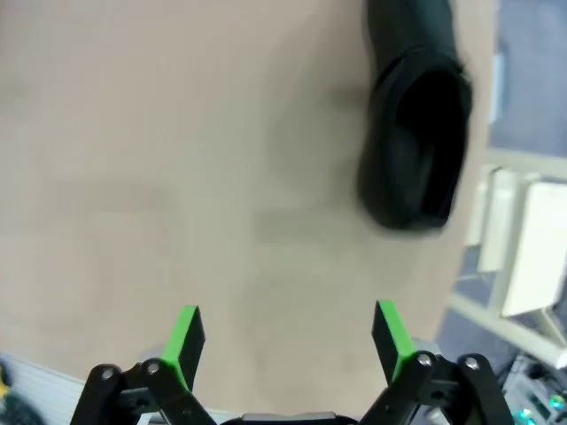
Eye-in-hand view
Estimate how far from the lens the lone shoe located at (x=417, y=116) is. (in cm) The depth is 20.1 cm.
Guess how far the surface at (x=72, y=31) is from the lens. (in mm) Roughly 238 mm from the viewpoint.
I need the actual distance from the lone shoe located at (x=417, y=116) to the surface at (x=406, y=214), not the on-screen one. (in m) They're about 0.069 m apart.
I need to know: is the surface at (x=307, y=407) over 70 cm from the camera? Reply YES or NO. NO
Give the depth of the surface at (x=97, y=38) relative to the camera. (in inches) I'd say 9.6 in.
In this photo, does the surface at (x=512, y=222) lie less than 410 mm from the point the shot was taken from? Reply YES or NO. NO
